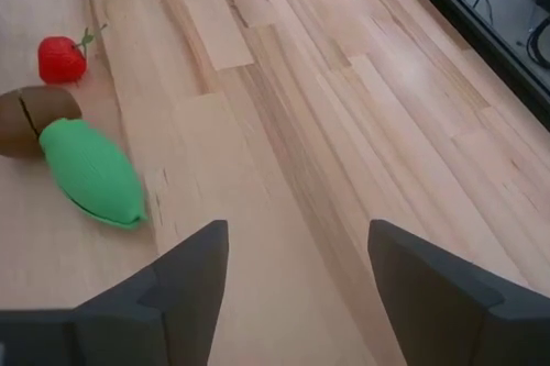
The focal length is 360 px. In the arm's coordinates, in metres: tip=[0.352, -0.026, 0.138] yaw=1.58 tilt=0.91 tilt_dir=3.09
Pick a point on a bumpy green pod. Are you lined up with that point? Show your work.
Bumpy green pod: pixel (92, 169)
Going straight down, the gripper lands at: (267, 316)
Error right in the image ≈ -0.120 m
Error up in the image ≈ 0.083 m
Image right, in the arm's axes = (cos(yaw), sin(yaw)) = (cos(1.58), sin(1.58)) = (-0.009, 1.000)
Image up, in the arm's axes = (-sin(yaw), cos(yaw)) = (-1.000, -0.009)
Move = error right · image right + error up · image up = -0.120 · (-0.009, 1.000) + 0.083 · (-1.000, -0.009) = (-0.082, -0.121) m
Goal = tip + move = (0.352, -0.026) + (-0.082, -0.121) = (0.270, -0.147) m
Length of the move = √((-0.082)² + (-0.121)²) = 0.146 m
Lined up (within 0.02 m)? 0.146 ≥ 0.02, so no
